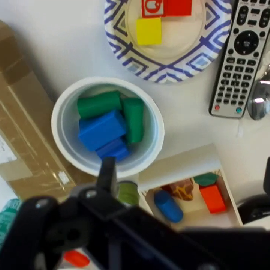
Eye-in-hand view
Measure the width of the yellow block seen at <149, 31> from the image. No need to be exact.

32 millimeters.

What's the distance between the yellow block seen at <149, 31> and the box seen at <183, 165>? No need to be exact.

195 millimeters.

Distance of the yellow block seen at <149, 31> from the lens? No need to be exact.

343 millimeters.

